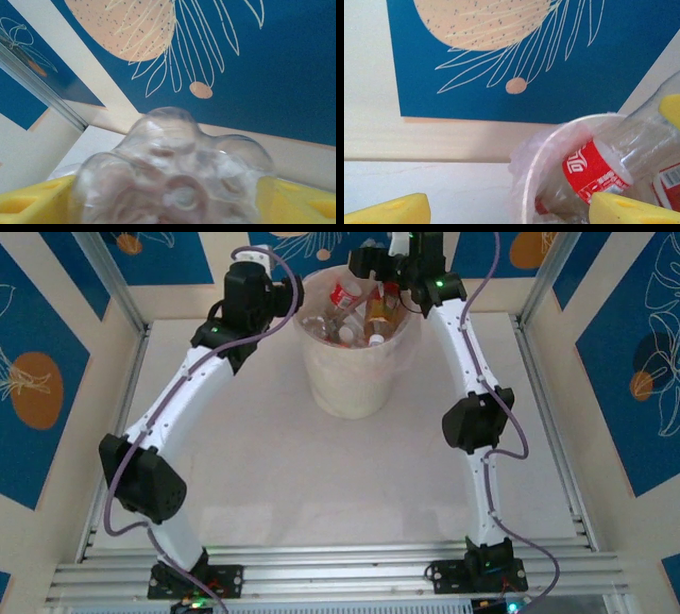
Straight-line range from the fingertips to the blue poster seen at (602,75): 0.368 m.
